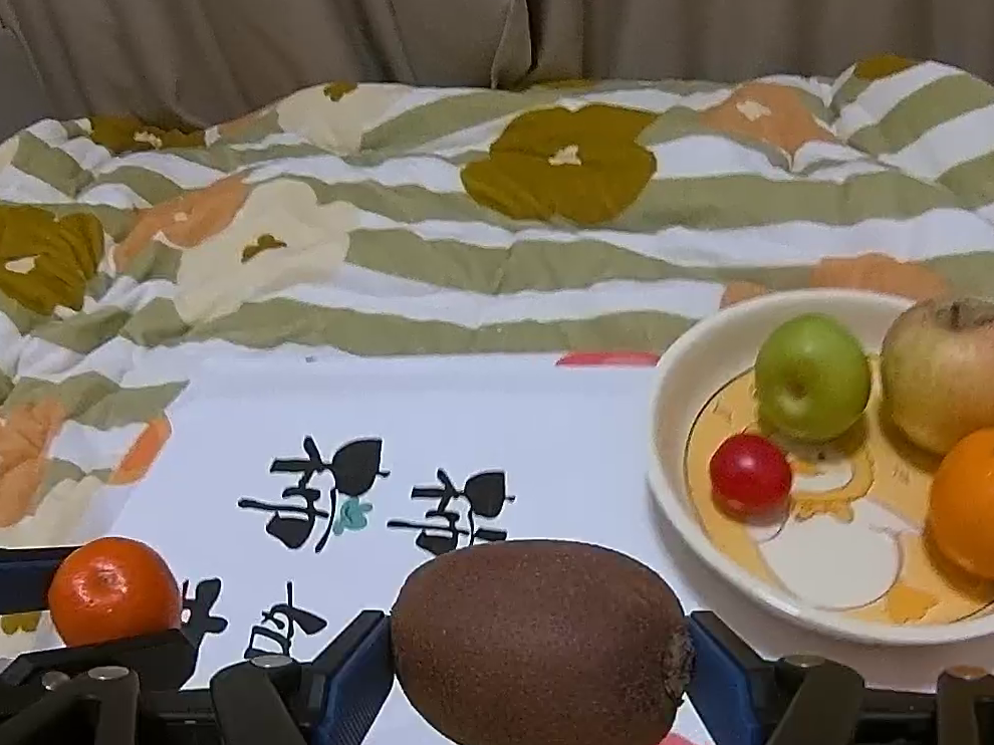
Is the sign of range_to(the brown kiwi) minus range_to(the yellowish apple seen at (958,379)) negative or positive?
negative

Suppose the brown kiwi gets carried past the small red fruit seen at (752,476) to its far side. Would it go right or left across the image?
right

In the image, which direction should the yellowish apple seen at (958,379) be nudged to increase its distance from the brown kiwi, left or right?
right

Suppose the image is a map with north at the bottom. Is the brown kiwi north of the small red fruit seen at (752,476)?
yes

